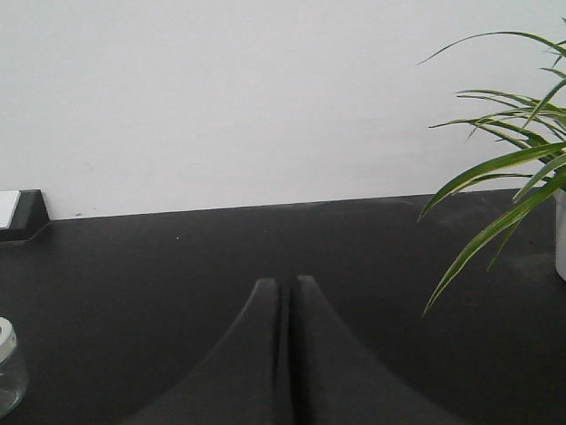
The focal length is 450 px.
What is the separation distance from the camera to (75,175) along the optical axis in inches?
34.61

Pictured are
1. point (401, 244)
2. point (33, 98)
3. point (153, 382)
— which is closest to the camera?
point (153, 382)

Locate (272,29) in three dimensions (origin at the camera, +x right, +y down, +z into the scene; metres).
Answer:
(-0.019, -0.328, 0.791)

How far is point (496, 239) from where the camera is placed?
74.3 cm

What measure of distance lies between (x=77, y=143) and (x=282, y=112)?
0.396m

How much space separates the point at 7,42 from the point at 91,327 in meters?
0.536

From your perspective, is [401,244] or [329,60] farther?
[329,60]

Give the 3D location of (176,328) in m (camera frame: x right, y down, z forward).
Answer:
(-0.133, 0.145, 0.561)

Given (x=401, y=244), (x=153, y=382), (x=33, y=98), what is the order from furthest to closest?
(x=33, y=98) > (x=401, y=244) > (x=153, y=382)

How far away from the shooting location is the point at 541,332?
20.73 inches

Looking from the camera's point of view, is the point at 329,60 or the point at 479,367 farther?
the point at 329,60

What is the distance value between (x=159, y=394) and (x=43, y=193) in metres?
0.597

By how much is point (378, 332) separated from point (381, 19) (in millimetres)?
561

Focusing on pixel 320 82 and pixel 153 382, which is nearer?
pixel 153 382

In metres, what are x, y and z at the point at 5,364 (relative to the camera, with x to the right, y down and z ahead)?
(-0.265, 0.145, 0.432)

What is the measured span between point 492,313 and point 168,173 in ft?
2.037

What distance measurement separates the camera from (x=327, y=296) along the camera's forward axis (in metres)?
0.610

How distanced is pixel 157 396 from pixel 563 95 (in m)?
0.907

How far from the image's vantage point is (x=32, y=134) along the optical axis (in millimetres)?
843

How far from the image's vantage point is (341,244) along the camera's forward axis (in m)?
0.747

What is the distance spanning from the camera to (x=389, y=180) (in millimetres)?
936

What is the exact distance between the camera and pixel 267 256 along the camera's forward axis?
0.716 meters

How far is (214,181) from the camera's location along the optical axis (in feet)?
2.950
